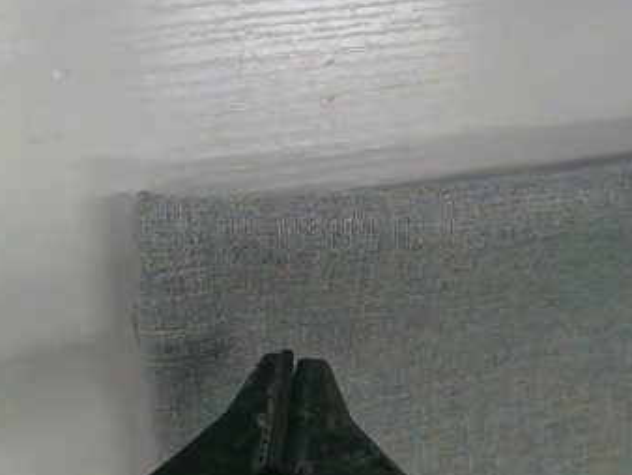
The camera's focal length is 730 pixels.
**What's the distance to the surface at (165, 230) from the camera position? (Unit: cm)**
16.8

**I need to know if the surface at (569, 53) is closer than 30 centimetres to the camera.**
yes

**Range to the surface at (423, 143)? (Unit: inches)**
7.7

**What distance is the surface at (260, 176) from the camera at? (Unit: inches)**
7.1

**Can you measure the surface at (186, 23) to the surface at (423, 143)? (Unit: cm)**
6.8

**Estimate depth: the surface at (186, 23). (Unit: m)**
0.169

